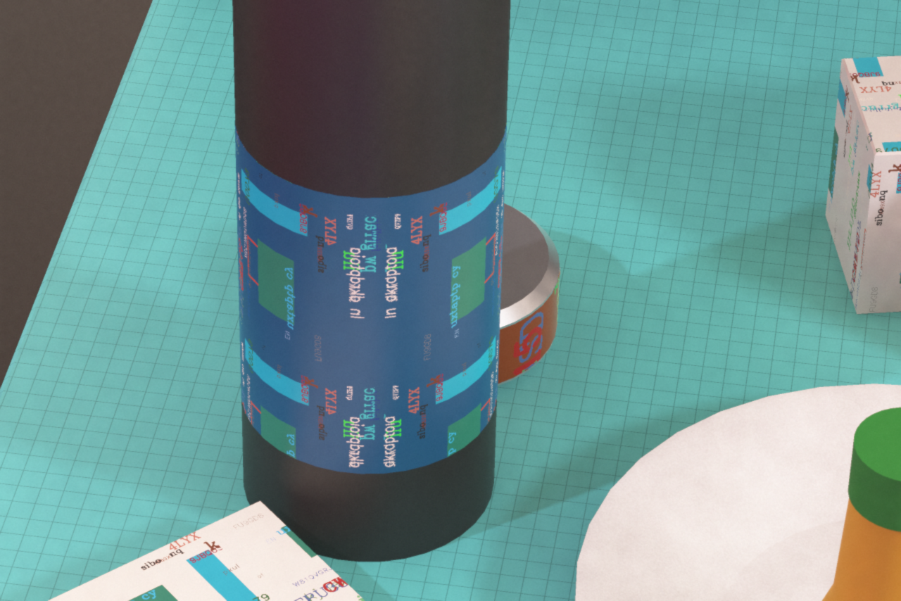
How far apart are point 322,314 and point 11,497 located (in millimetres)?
155

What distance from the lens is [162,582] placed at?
1.192 metres

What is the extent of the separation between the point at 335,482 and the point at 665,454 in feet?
0.385

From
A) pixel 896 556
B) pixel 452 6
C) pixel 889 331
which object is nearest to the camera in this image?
pixel 896 556

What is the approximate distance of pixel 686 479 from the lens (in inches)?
48.81

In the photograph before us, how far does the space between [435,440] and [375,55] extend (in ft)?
0.529

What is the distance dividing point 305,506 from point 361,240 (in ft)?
0.393

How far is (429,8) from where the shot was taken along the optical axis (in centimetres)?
109.5

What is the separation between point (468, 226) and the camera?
1159 millimetres

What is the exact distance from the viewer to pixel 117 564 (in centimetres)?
122.8

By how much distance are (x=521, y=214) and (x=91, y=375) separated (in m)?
0.168

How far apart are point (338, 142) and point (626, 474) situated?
18.1cm

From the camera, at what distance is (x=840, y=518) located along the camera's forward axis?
1247 millimetres

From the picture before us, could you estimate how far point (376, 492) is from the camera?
121.2 cm

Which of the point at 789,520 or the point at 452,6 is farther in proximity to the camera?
the point at 789,520

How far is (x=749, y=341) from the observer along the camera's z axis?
4.359 feet

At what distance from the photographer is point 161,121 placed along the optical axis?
56.32 inches

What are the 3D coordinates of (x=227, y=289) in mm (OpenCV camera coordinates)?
(-83, -4, 1347)

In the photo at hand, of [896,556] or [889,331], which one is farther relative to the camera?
[889,331]

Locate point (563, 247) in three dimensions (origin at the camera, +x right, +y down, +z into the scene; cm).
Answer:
(4.3, -2.0, 137.1)

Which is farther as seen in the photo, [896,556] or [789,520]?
[789,520]

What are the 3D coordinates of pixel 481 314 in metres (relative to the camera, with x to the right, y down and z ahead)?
(0.010, 0.005, 1.189)

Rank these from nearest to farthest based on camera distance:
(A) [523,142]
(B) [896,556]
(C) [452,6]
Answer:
(B) [896,556] → (C) [452,6] → (A) [523,142]
